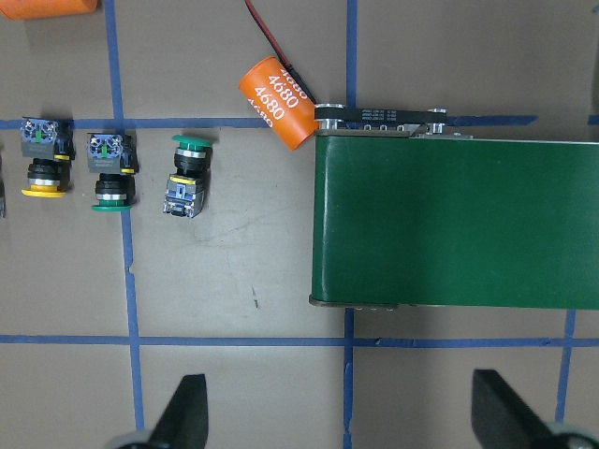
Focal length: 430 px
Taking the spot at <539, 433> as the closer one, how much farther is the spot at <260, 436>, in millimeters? about 395 mm
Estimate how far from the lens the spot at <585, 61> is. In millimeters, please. about 427 mm
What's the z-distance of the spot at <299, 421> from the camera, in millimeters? about 499 mm
